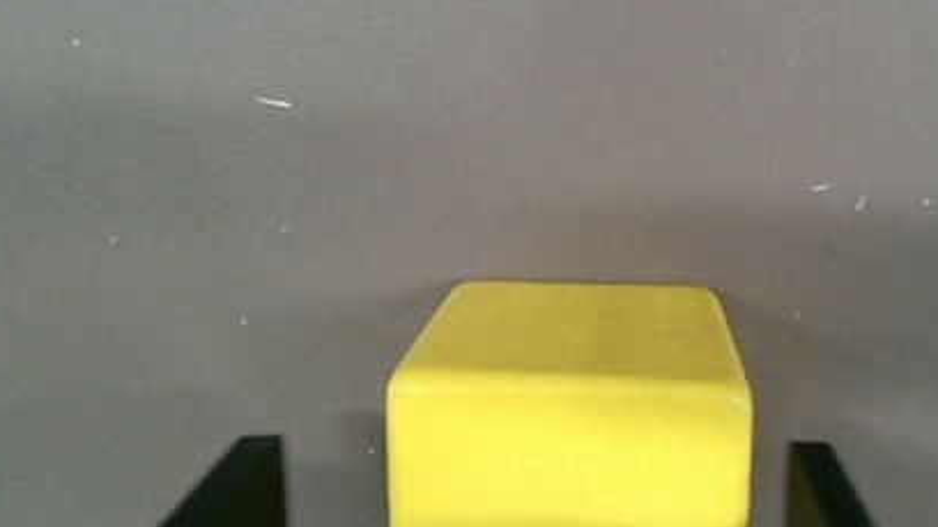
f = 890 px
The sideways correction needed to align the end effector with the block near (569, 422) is 0.6 centimetres to the right.
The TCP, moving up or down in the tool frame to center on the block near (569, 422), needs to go 3.2 centimetres up.
